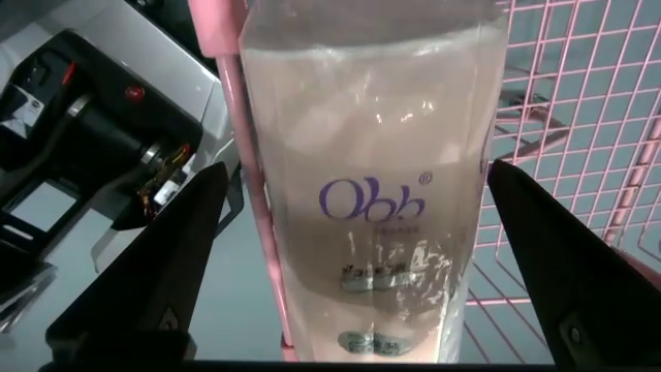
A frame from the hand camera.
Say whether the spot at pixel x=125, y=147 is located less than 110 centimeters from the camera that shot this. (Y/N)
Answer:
Y.
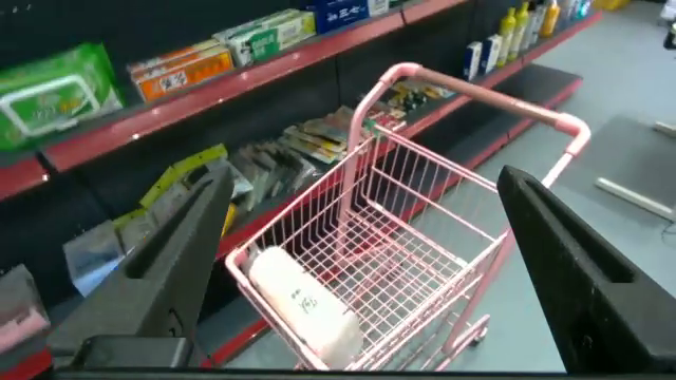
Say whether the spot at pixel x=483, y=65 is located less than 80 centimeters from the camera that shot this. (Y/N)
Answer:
N.
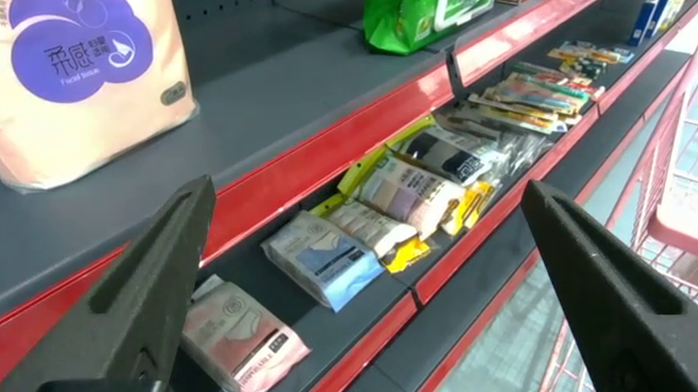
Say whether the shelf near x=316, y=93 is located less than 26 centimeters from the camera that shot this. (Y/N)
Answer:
N.
